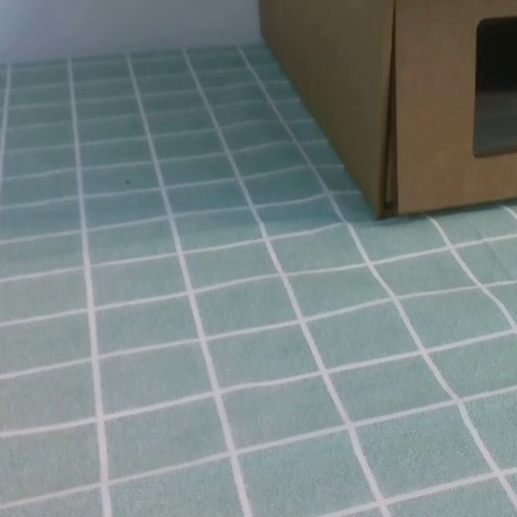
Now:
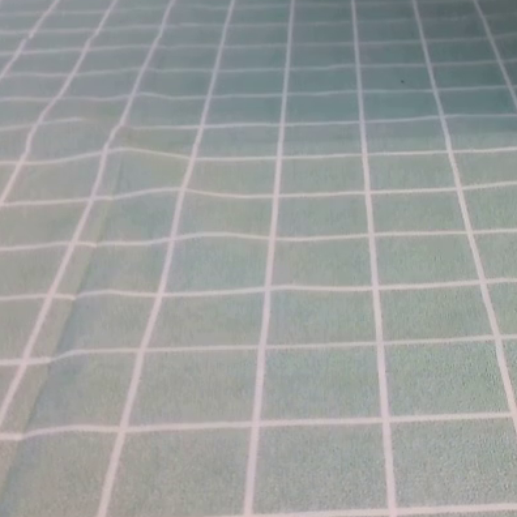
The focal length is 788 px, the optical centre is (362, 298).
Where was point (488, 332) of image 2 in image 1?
[224, 448]
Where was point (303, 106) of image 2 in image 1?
[16, 220]
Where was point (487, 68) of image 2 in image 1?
[216, 161]
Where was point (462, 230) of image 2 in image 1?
[195, 338]
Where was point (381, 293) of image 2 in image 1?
[107, 423]
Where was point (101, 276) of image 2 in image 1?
out of view
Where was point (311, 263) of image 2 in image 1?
[26, 401]
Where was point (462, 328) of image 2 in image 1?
[196, 448]
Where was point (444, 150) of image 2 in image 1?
[174, 253]
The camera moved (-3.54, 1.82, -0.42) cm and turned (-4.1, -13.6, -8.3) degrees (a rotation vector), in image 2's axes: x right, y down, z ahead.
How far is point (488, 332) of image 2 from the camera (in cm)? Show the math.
In image 1: (224, 448)
Lens distortion: small
Without the rotation = (224, 448) rotated by (4.1, 13.6, 8.3) degrees = (397, 381)
Parallax in x = 397 − 488 = -91 px
Pixels from centre = 397 − 362 = 35 px
Depth = (focal length × move right − pixels from centre × move ahead) / parallax = (788 × (-3.54) − 35 × (-0.42)) / (-91) = (-2789.52 − (-14.7)) / (-91) = -2774.82 / (-91) = 30.5 cm
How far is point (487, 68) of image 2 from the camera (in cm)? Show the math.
In image 1: (216, 161)
Lens distortion: small
Without the rotation = (216, 161) rotated by (4.1, 13.6, 8.3) degrees = (429, 98)
Parallax in x = 429 − 487 = -58 px
Pixels from centre = 429 − 362 = 67 px
Depth = (focal length × move right − pixels from centre × move ahead) / parallax = (788 × (-3.54) − 67 × (-0.42)) / (-58) = (-2789.52 − (-28.14)) / (-58) = -2761.38 / (-58) = 47.6 cm
